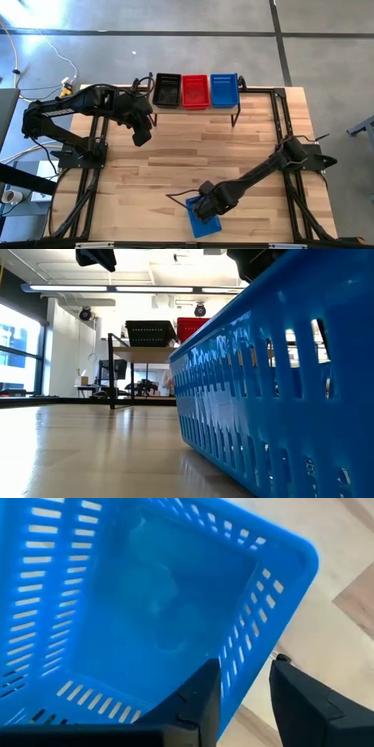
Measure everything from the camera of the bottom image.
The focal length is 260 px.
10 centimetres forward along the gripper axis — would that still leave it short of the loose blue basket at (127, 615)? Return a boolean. false
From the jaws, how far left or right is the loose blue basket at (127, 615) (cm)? left 6.9 centimetres
